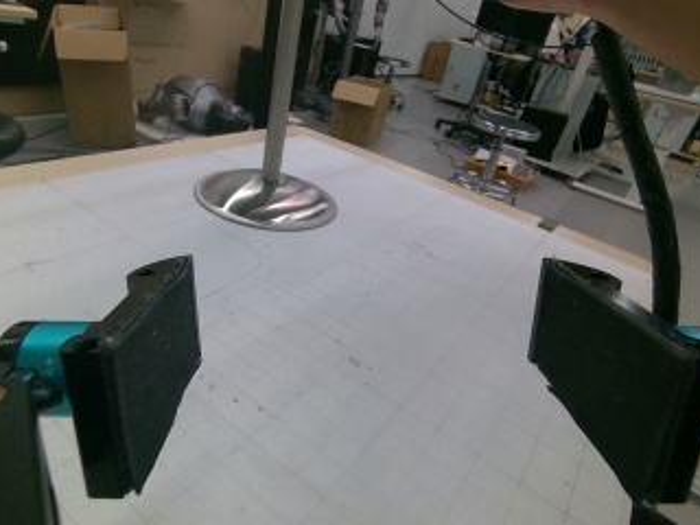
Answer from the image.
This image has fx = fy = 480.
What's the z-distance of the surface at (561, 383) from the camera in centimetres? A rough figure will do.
Around 9 cm.
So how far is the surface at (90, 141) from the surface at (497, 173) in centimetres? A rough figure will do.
Around 211 cm.
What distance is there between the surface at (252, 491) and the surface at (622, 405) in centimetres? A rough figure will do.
That's roughly 18 cm.
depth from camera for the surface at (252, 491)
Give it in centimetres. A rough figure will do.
Somewhere near 21 cm.
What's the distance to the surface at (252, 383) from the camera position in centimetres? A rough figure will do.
It's roughly 26 cm from the lens.
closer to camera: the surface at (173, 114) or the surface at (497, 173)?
Going with the surface at (173, 114).
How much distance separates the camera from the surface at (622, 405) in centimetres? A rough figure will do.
Roughly 8 cm from the viewpoint.
